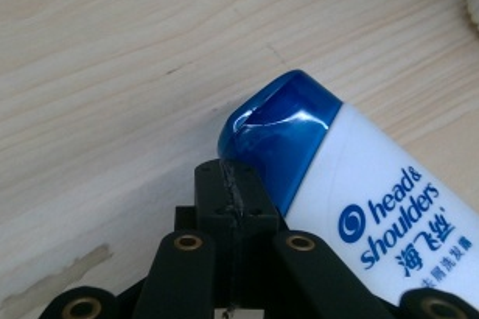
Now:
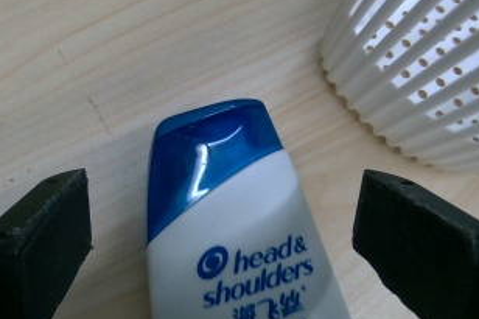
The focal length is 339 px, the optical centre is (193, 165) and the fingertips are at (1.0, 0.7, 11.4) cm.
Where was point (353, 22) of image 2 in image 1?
out of view
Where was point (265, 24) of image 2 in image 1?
out of view
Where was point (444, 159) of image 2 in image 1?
out of view
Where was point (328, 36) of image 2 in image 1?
out of view
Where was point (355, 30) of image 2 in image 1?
out of view
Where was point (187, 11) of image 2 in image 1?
out of view
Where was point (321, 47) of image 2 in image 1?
[467, 3]
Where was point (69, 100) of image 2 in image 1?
[252, 46]
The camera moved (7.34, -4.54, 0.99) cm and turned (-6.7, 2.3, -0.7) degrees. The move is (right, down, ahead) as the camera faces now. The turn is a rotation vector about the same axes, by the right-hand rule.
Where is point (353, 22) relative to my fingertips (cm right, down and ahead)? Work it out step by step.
In image 1: out of view, so can't triangulate
Depth ≈ 12.0 cm
Right of the camera = (x - centre x) * depth / focal length = (353 - 193) * 12.0 / 339 = 5.7 cm
Down from the camera = (y - centre y) * depth / focal length = (22 - 165) * 12.0 / 339 = -5.1 cm
From the fingertips = (right, down, depth) - fingertips = (5.7, -5.1, 12.0) - (1.0, 0.7, 11.4) = (4.7, -5.8, 0.6) cm
Is that point where the fingertips would close? no
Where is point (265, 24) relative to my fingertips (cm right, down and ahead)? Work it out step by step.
In image 1: out of view, so can't triangulate
Depth ≈ 15.8 cm
Right of the camera = (x - centre x) * depth / focal length = (265 - 193) * 15.8 / 339 = 3.4 cm
Down from the camera = (y - centre y) * depth / focal length = (24 - 165) * 15.8 / 339 = -6.6 cm
From the fingertips = (right, down, depth) - fingertips = (3.4, -6.6, 15.8) - (1.0, 0.7, 11.4) = (2.4, -7.3, 4.4) cm
Is that point where the fingertips would close? no
